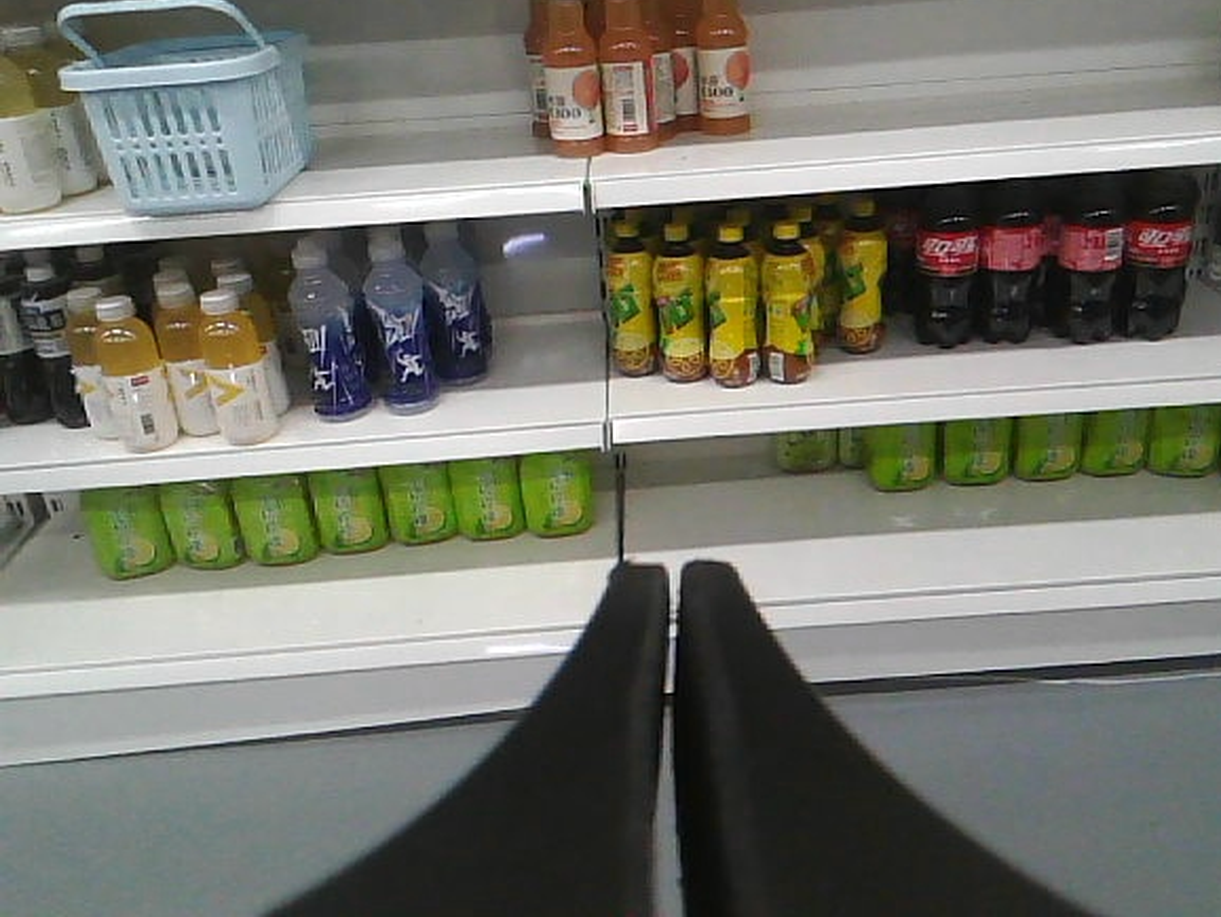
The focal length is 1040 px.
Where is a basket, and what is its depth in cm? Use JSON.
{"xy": [201, 138], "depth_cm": 106.5}
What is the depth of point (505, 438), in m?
1.268
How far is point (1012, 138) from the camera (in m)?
1.205
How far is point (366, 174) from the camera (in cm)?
123.2
